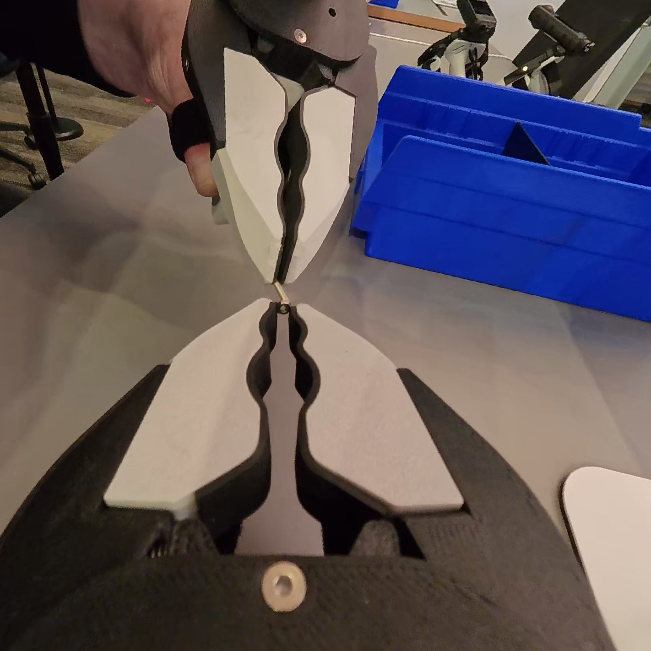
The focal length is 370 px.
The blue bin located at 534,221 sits 278 mm from the camera.
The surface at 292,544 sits 159 mm from the camera.
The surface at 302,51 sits 162 mm from the camera.
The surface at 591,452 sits 232 mm from the camera.
